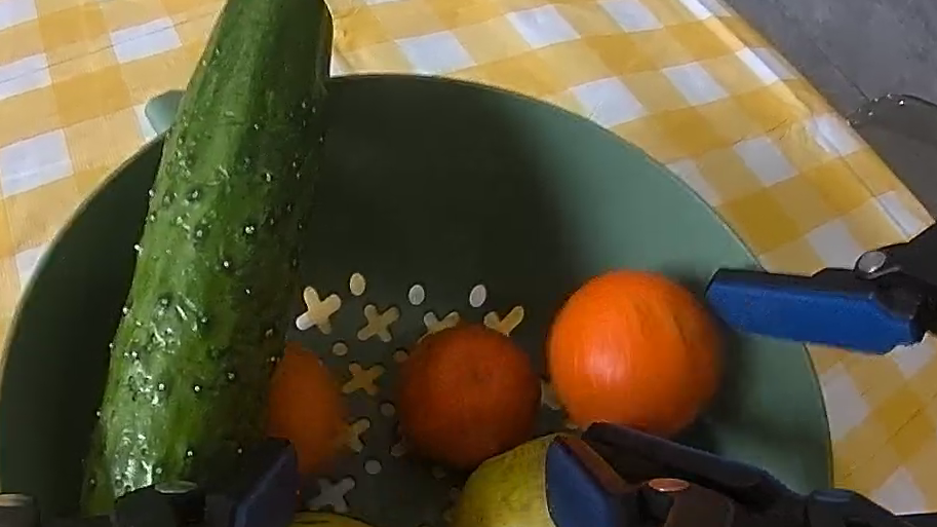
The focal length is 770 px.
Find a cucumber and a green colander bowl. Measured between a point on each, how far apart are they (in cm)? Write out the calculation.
Cucumber: at (223, 243), depth ≈ 16.0 cm
Green colander bowl: at (469, 161), depth ≈ 23.2 cm
Gap in the image plane ≈ 6.3 cm
Depth gap = 23.2 − 16.0 = 7.2 cm
Distance = √(gap in the image plane² + depth gap²) = √(6.3² + 7.2²) = 9.6 cm
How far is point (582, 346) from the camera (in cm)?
18.2
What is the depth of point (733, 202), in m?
0.32
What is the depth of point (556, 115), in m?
0.22
